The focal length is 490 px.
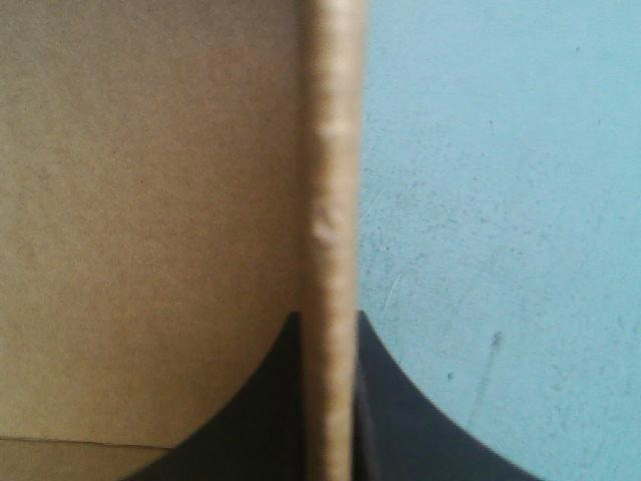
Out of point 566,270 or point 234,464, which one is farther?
point 566,270

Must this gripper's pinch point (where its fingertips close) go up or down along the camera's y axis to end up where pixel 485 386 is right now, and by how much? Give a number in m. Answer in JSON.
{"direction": "down", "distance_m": 0.072}

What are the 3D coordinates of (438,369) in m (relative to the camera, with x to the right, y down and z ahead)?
(0.074, 0.094, 0.308)

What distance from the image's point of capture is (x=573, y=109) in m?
0.346

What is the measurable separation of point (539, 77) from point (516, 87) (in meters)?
0.018

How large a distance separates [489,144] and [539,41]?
0.289 ft

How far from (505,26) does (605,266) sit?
18.0cm

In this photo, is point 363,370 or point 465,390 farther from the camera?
point 465,390

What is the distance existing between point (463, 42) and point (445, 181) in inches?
4.11

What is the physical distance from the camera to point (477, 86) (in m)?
0.348

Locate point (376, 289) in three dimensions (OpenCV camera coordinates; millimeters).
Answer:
(36, 46, 317)

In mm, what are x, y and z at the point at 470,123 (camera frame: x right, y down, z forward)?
(104, -64, 342)

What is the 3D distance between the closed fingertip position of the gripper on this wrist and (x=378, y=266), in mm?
201

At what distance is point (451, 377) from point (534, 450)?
6.3cm

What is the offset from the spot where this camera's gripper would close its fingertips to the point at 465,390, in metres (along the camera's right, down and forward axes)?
(0.088, 0.074, 0.183)

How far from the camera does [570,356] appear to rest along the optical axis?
1.022ft

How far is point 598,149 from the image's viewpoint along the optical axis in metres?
0.341

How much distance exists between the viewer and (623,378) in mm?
310

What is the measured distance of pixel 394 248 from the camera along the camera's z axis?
32.2 cm

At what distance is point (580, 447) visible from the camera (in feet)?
0.986

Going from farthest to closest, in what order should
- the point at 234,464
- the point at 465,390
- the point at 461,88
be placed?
the point at 461,88
the point at 465,390
the point at 234,464

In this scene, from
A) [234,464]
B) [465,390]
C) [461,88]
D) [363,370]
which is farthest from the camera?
[461,88]

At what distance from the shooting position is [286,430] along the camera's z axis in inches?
2.86

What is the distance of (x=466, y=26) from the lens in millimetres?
357

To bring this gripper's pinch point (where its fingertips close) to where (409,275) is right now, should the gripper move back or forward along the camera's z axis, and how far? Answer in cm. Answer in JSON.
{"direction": "forward", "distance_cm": 19.7}

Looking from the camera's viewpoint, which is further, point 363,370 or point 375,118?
point 375,118

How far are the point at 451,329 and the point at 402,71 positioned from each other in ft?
0.584
